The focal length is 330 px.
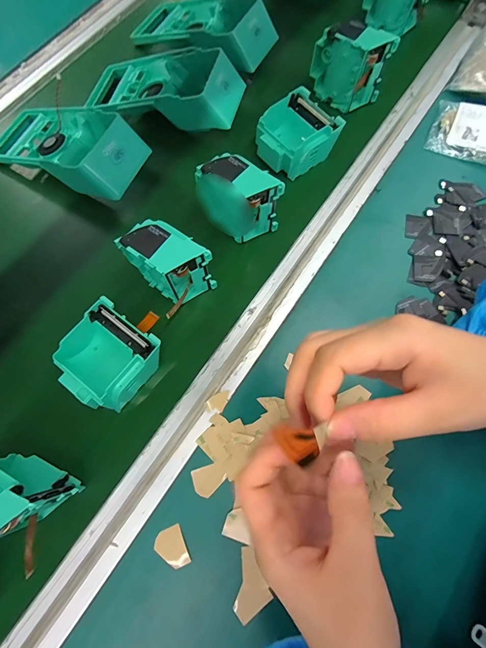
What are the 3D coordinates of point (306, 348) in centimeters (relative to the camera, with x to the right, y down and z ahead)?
(3.6, 1.4, 18.3)

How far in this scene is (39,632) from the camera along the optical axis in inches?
9.93

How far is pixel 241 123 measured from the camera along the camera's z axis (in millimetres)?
412

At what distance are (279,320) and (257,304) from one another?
28 millimetres

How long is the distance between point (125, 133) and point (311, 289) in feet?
0.840

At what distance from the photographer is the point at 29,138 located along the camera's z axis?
37.8cm

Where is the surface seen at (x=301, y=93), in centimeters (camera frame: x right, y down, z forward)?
(6.7, -26.3, 37.2)

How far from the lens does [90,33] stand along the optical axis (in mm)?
454

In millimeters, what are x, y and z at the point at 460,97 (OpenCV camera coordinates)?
(266, -278, 399)

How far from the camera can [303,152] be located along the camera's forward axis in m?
0.356

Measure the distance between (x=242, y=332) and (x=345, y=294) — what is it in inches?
4.44

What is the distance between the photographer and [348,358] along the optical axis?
0.518ft

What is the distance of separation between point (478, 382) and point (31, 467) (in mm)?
332

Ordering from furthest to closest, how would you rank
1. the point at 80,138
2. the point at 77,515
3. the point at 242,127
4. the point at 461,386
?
the point at 242,127
the point at 80,138
the point at 77,515
the point at 461,386

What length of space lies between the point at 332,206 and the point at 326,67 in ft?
0.576

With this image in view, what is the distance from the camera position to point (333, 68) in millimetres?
378

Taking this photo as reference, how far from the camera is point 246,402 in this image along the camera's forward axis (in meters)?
0.298

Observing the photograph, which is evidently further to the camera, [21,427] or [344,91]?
[344,91]

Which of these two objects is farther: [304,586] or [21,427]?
[21,427]

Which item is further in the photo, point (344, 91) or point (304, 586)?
point (344, 91)

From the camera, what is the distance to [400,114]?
15.84 inches

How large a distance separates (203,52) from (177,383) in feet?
1.235

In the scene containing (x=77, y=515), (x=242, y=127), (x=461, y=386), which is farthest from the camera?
(x=242, y=127)
